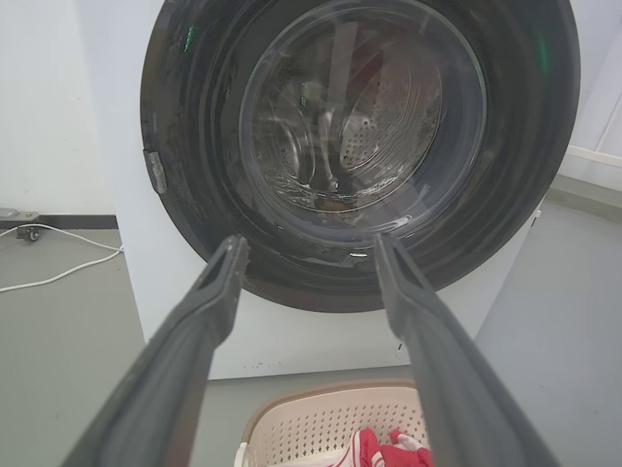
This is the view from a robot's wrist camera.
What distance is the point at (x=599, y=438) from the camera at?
582mm
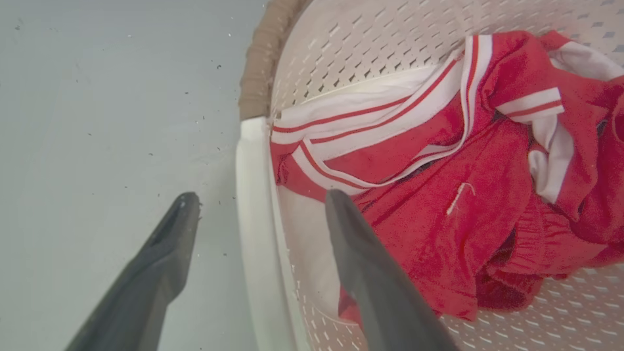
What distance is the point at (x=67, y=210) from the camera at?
243mm
